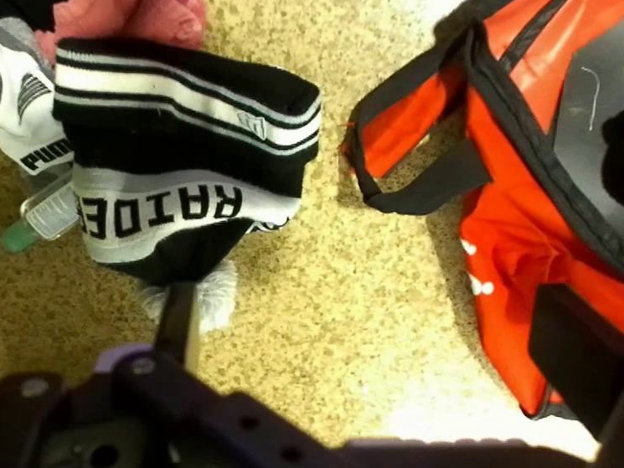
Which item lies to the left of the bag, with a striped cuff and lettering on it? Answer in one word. Beanie
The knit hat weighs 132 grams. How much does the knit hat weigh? The knit hat weighs 132 grams.
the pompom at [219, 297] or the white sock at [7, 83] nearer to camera The white sock is nearer.
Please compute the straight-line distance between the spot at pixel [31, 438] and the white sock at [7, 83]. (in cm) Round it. Roughly 38 cm in a straight line.
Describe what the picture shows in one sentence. A black, white and grey Raiders knit hat lies on a speckled surface beside a red bag with black straps, with a white Puma item, something pink and a small clear container with a green end at the left, and dark gripper parts at the bottom.
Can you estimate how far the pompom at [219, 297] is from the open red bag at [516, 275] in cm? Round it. About 22 cm apart.
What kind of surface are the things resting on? A speckled tan surface
